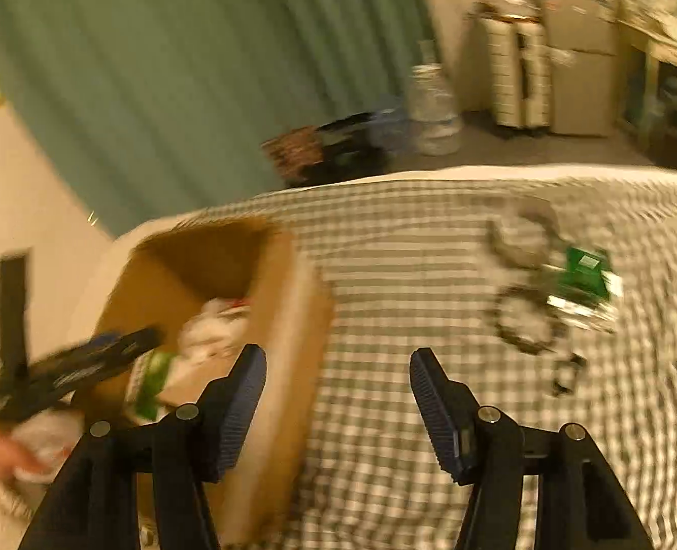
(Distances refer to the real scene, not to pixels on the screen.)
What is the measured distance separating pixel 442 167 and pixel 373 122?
0.42 metres

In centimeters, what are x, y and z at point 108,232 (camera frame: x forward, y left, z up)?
(70.3, 64.7, 11.7)

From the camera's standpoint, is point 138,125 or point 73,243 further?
point 138,125

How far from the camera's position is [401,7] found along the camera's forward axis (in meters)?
1.26

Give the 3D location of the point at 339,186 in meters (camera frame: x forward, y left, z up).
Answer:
(0.421, -0.002, 0.122)

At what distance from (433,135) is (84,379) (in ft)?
4.97

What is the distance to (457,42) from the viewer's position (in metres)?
1.30

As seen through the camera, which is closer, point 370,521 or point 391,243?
point 370,521

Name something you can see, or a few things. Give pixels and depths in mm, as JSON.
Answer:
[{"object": "green packet", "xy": [585, 272], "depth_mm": 240}, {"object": "checked bed", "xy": [391, 254], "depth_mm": 350}]

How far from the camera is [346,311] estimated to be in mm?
334

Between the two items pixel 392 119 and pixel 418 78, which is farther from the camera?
pixel 392 119

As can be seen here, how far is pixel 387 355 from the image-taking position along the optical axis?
0.954 ft

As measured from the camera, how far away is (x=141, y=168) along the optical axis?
791mm

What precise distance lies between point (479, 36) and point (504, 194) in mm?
1488

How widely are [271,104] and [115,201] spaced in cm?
110.4

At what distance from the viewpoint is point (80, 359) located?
0.12 m

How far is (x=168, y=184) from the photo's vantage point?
0.89 m

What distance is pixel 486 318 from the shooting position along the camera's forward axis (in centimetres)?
27.3
